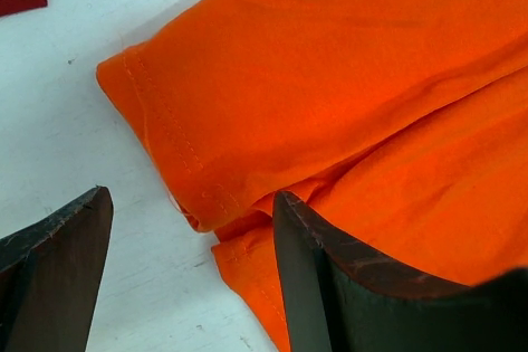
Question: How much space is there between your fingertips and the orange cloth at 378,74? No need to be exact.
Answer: 11 cm.

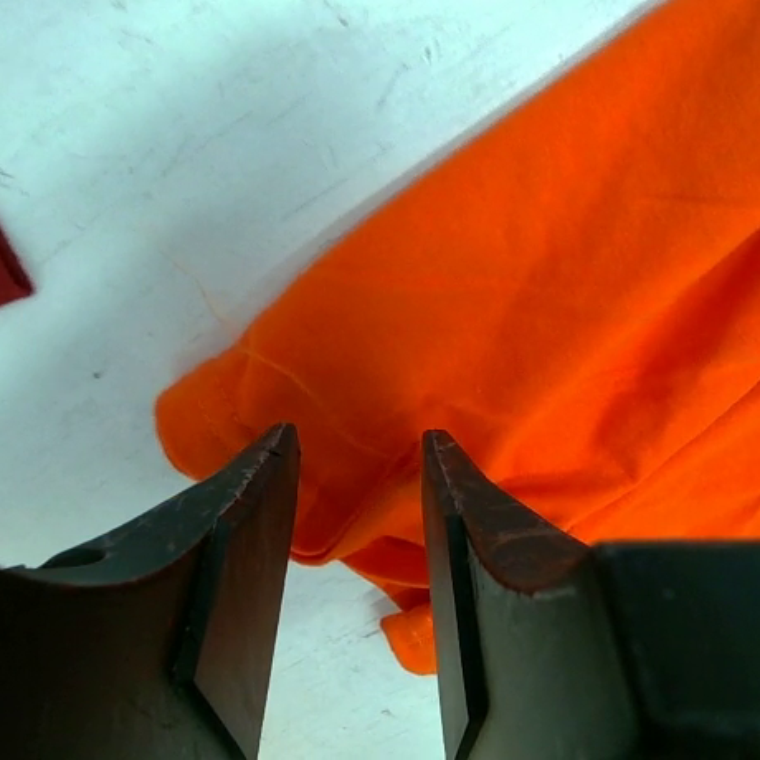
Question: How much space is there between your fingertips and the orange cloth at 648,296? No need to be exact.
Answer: 8 cm.

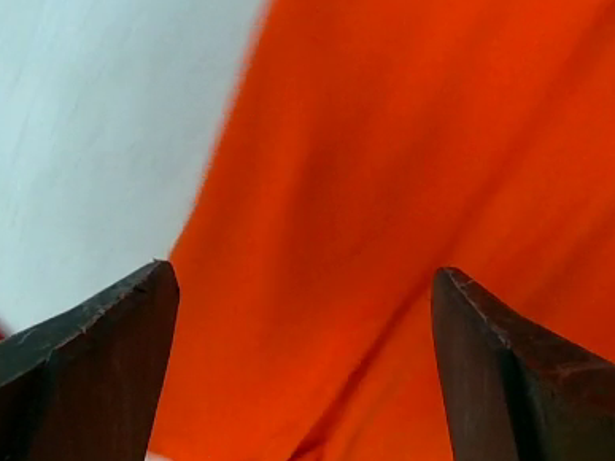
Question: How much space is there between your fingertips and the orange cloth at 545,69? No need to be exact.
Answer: 11 cm.

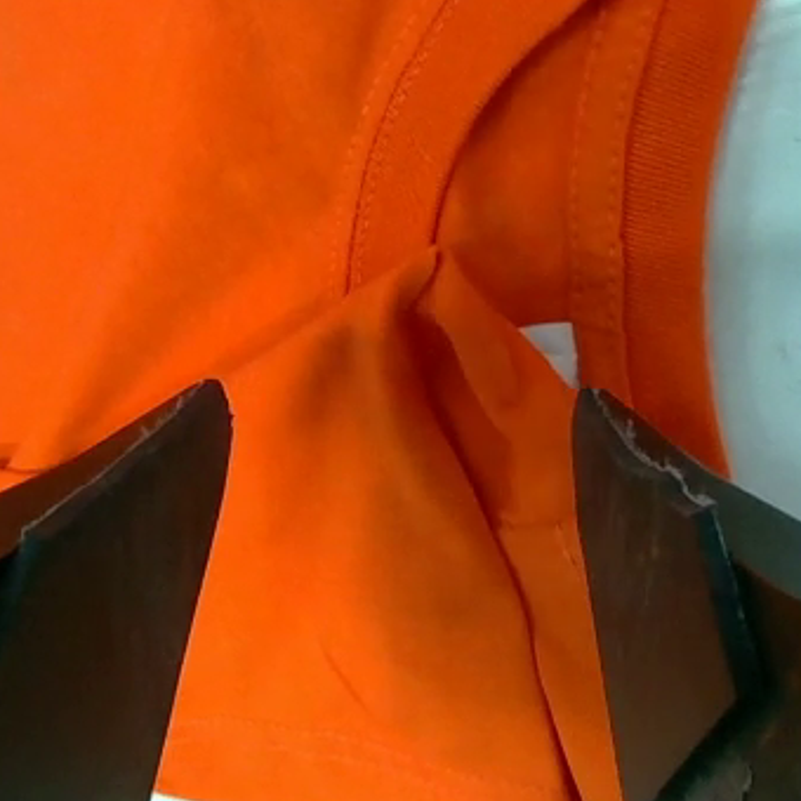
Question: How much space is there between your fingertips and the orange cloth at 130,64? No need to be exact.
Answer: 11 cm.

